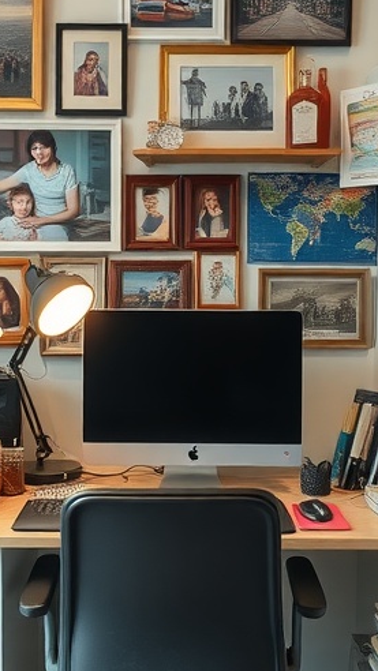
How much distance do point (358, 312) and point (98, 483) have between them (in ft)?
2.76

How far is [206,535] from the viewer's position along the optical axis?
1.73 meters

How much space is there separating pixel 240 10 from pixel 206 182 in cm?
47

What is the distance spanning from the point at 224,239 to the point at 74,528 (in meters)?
1.08

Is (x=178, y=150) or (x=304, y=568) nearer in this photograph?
(x=304, y=568)

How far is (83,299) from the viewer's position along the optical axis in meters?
2.36

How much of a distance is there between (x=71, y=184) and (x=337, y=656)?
1527mm

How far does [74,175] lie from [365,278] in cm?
84

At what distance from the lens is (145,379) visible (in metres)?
2.34

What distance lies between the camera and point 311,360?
2.60 m

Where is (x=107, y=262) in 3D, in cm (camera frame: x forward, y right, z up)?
(258, -23, 20)

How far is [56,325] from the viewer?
233 cm

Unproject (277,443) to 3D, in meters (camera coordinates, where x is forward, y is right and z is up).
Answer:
(2.32, 0.22, -0.27)

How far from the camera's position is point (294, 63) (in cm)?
252

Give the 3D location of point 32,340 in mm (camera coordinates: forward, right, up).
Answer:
(2500, -418, -12)

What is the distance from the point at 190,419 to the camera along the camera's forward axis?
7.67 ft

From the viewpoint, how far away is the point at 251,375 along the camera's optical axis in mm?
2333

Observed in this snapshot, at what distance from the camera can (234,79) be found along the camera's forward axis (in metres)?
2.53

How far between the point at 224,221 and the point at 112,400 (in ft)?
1.96

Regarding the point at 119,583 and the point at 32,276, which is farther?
the point at 32,276
